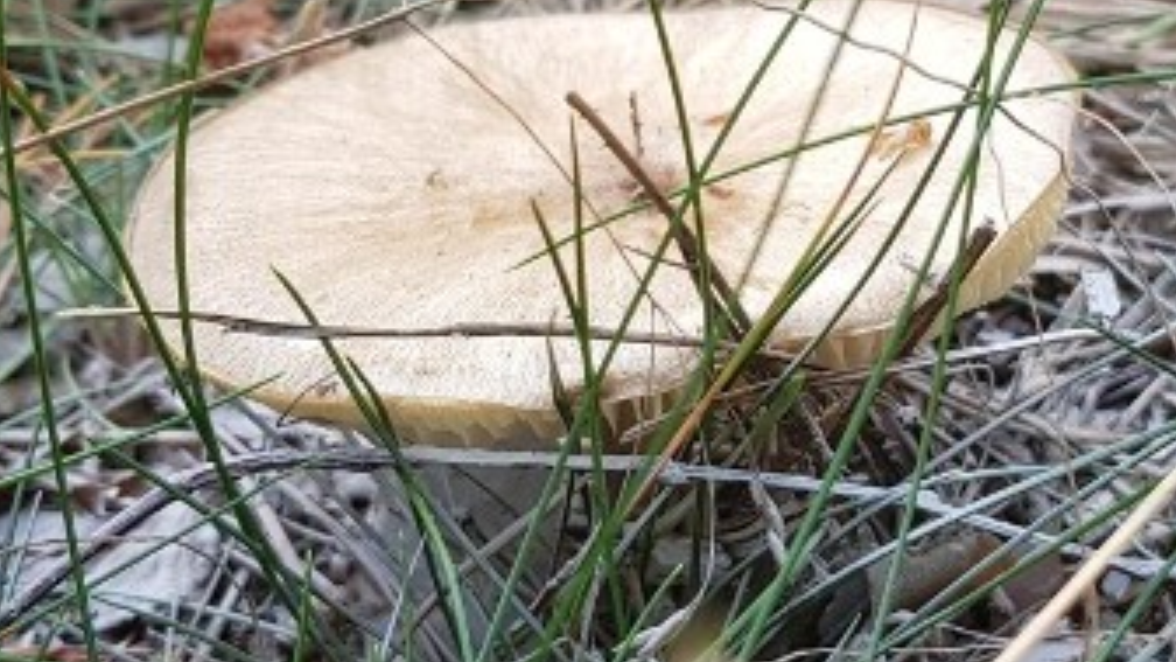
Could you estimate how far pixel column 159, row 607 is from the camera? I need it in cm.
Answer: 37.2 centimeters
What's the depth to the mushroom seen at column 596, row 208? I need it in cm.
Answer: 33.1 centimeters
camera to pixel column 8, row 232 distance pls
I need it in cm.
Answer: 43.2 centimeters
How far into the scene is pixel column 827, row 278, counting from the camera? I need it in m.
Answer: 0.311 meters
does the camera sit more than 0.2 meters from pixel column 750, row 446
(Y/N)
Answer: Y
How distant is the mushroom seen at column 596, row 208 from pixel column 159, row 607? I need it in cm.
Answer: 9.0 centimeters
